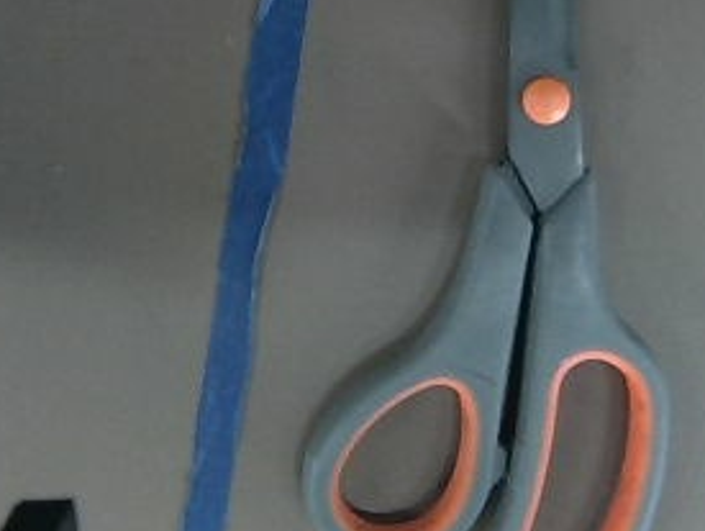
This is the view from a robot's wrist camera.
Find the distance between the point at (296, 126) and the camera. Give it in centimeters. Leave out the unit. 24.7
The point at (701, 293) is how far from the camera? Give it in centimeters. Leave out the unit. 26.1
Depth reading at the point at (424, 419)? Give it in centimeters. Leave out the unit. 26.6
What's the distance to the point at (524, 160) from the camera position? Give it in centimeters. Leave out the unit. 24.7
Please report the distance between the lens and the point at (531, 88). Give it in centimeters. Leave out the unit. 24.2
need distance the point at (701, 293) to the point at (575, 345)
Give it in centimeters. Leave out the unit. 3.2
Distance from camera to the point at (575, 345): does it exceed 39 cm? no
